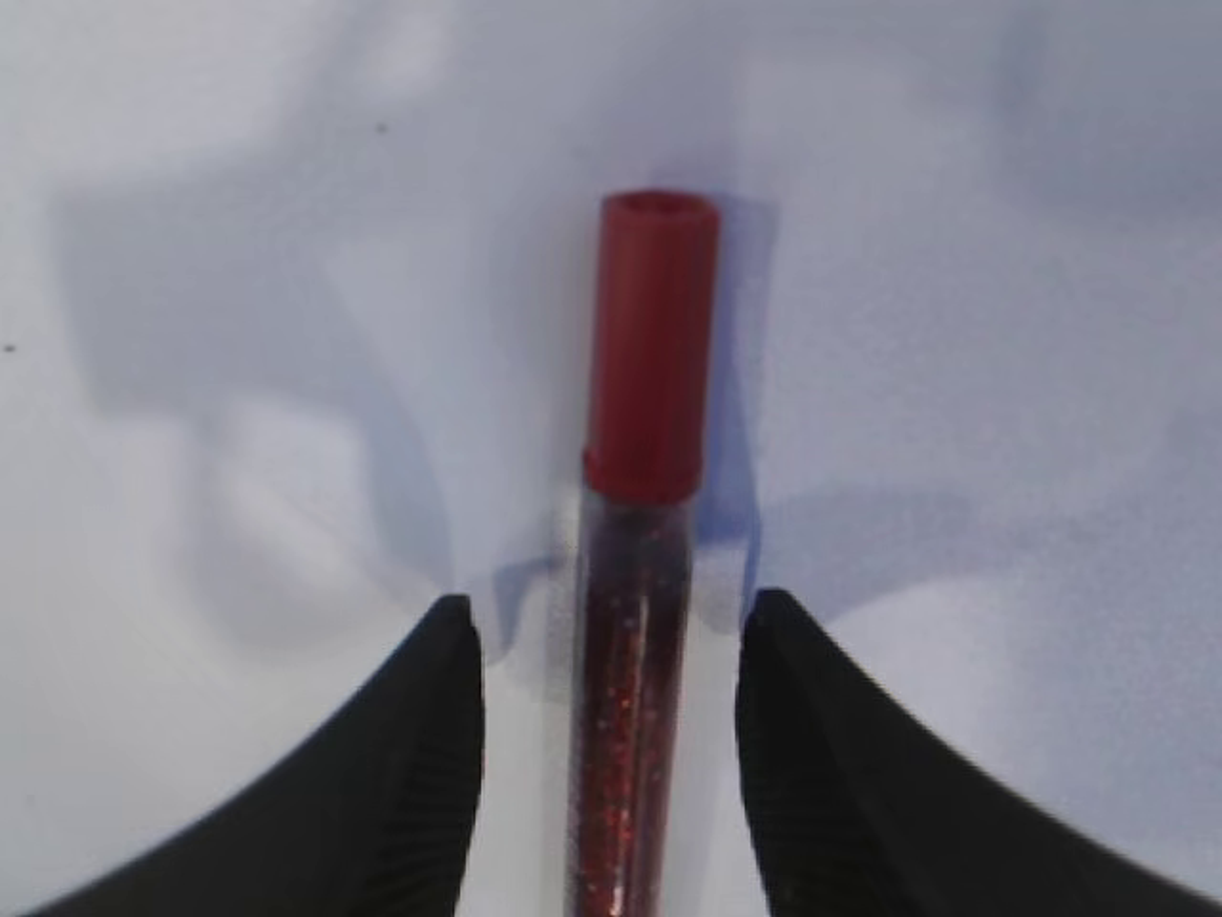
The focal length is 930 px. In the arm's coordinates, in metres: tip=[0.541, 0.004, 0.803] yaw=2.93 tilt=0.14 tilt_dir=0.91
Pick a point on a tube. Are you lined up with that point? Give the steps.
Tube: at (634, 652)
Going straight down, the gripper lands at: (606, 620)
Gap right in the picture ≈ 0.004 m
Gap up in the picture ≈ 0.000 m
Picture right, in the arm's axes = (cos(yaw), sin(yaw)) = (cos(2.93), sin(2.93)) = (-0.978, 0.210)
Picture up, in the arm's axes = (-sin(yaw), cos(yaw)) = (-0.210, -0.978)
Move = gap right × picture right + gap up × picture up = 0.004 × (-0.978, 0.210) + 0.000 × (-0.210, -0.978) = (-0.004, 0.001) m
Goal = tip + move = (0.541, 0.004) + (-0.004, 0.001) = (0.537, 0.005) m
Distance to move = √((-0.004)² + 0.001²) = 0.004 m
Lined up (within 0.02 m)? 0.004 < 0.02, so yes
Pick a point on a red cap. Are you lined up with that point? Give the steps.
Red cap: at (650, 344)
Going straight down, the gripper lands at: (606, 620)
Gap right in the picture ≈ 0.005 m
Gap up in the picture ≈ 0.041 m
Picture right, in the arm's axes = (cos(yaw), sin(yaw)) = (cos(2.93), sin(2.93)) = (-0.978, 0.210)
Picture up, in the arm's axes = (-sin(yaw), cos(yaw)) = (-0.210, -0.978)
Move = gap right × picture right + gap up × picture up = 0.005 × (-0.978, 0.210) + 0.041 × (-0.210, -0.978) = (-0.013, -0.039) m
Goal = tip + move = (0.541, 0.004) + (-0.013, -0.039) = (0.528, -0.035) m
Distance to move = √((-0.013)² + (-0.039)²) = 0.041 m
Lined up (within 0.02 m)? 0.041 ≥ 0.02, so no
